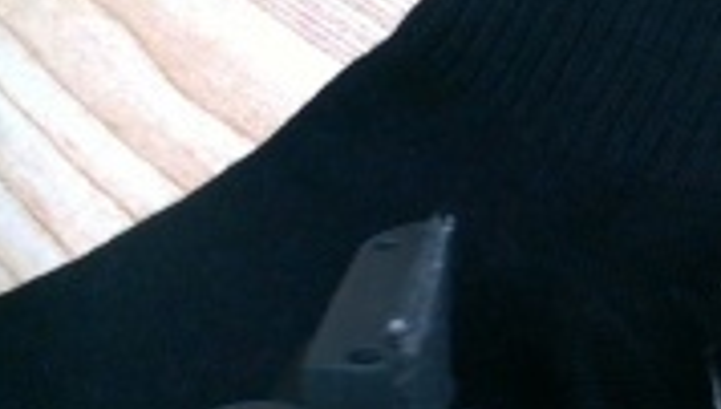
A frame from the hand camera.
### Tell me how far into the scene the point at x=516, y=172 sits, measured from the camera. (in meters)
The point at x=516, y=172 sits about 0.11 meters away.

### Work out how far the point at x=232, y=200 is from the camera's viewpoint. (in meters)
0.13 meters or so.

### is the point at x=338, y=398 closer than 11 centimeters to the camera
Yes

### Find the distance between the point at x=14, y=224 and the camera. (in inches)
The depth is 5 inches.

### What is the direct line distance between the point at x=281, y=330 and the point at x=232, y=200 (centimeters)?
Just about 3 centimeters.

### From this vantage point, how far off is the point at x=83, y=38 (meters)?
Approximately 0.15 meters.

